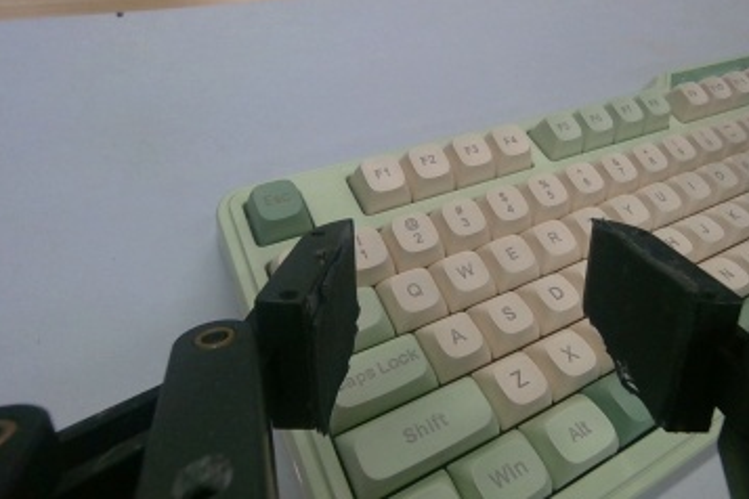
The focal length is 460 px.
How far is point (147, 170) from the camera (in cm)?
20.1
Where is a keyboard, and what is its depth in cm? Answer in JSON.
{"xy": [485, 409], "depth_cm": 12.1}
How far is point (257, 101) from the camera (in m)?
0.242
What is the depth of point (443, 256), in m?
0.155
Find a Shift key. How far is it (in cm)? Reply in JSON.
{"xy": [393, 449], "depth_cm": 11.2}
